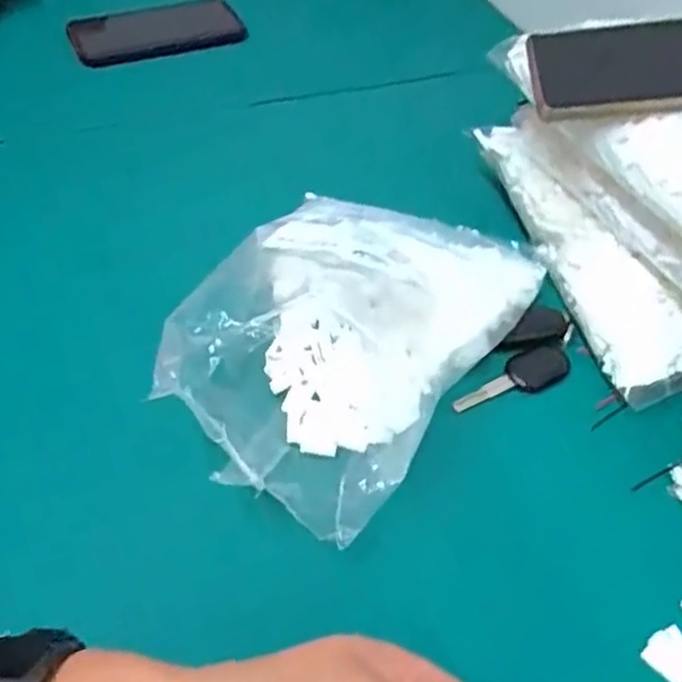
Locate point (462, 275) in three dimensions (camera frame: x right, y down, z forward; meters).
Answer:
(0.078, -0.041, 0.466)

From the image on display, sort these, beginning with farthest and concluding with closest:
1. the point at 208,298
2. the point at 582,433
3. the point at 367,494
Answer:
the point at 582,433 > the point at 208,298 > the point at 367,494

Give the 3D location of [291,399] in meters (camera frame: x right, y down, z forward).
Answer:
(-0.029, 0.034, 0.425)

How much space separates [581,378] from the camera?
0.46 meters

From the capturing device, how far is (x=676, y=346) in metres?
0.44

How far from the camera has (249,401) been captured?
42.6 centimetres

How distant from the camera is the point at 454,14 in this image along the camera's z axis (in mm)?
944

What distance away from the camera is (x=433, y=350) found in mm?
440

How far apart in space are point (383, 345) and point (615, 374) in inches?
5.57

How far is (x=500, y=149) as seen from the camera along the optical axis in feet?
1.81

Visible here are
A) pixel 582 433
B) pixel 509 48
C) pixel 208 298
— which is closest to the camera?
pixel 208 298

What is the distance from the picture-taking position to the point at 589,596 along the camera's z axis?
415 mm

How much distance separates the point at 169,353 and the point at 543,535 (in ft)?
0.79

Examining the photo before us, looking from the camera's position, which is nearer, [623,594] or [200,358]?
[200,358]

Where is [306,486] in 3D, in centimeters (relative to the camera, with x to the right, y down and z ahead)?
(-1.8, 7.6, 38.2)

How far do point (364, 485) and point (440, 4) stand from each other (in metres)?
0.77

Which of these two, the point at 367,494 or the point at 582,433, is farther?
the point at 582,433

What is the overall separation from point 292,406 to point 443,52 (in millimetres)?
726

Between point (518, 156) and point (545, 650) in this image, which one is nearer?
point (545, 650)

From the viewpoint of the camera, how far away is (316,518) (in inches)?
14.10

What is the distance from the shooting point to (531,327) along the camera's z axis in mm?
467

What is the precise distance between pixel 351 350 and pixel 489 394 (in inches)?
3.51

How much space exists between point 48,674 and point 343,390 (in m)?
0.23
